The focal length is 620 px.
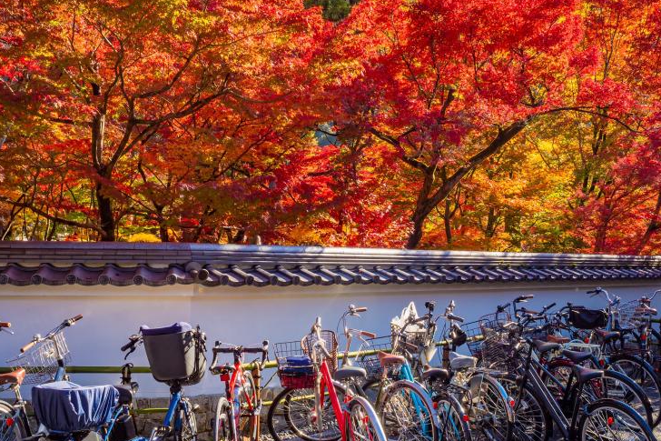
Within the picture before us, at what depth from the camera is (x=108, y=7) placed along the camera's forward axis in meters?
7.61

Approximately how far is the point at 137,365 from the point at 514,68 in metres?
9.88

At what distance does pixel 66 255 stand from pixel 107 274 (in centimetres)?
65

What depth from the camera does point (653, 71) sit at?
15.9m

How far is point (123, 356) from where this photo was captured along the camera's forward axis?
6.93 m

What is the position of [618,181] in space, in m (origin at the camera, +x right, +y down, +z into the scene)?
(7.46, -1.01, 16.45)

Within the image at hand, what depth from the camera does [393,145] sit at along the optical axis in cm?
1357

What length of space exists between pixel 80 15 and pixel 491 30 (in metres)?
7.78

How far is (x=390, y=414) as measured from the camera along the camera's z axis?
6.04 m

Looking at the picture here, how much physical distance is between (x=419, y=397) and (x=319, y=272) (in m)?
2.81

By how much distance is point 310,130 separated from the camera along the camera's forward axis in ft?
40.6

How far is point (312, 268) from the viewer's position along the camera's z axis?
8.04 meters

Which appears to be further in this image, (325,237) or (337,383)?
(325,237)

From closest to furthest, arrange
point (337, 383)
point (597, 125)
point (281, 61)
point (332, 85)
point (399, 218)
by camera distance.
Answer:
1. point (337, 383)
2. point (281, 61)
3. point (332, 85)
4. point (399, 218)
5. point (597, 125)

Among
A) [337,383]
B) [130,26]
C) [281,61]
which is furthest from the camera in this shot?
[281,61]

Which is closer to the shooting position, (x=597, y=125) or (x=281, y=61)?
(x=281, y=61)

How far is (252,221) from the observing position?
11.0 m

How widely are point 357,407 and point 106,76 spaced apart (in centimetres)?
678

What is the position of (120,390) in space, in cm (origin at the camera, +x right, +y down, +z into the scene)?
(-181, 146, 521)

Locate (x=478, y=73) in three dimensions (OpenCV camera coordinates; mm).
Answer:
(3059, -3059, 13094)

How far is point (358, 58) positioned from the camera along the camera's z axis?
39.1 ft

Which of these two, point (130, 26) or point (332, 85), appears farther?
point (332, 85)

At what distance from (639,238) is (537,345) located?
507 inches
